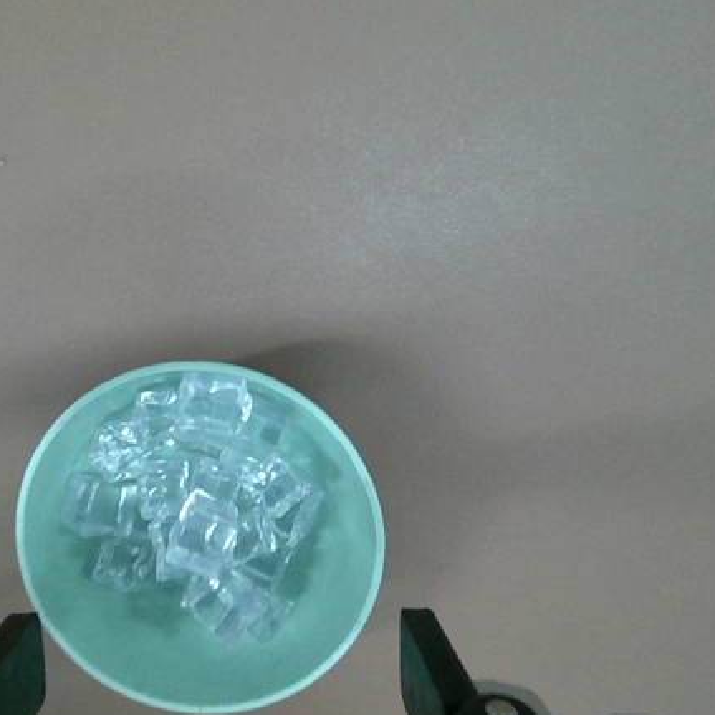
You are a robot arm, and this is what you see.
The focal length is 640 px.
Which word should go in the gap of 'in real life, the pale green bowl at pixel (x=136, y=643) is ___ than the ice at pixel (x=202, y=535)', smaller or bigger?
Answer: Bigger.
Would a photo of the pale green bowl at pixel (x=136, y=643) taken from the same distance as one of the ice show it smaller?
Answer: No.
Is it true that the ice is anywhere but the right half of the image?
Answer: Yes.
